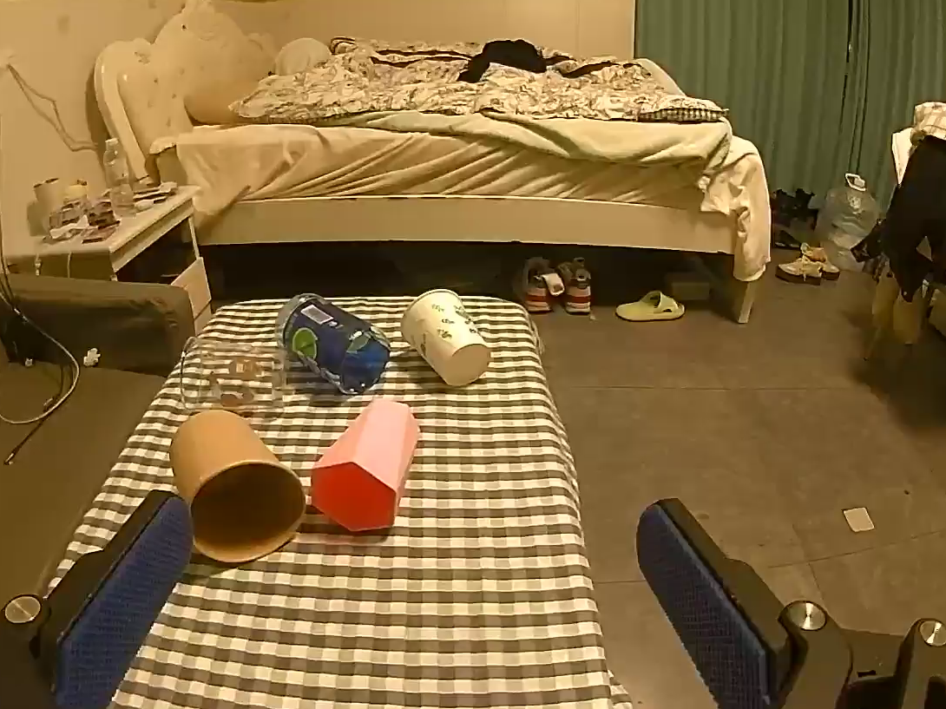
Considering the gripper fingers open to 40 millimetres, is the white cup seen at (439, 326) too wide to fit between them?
Yes.
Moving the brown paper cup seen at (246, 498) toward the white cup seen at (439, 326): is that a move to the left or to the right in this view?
Right.
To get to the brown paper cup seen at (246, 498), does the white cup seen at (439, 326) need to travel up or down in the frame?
Down.
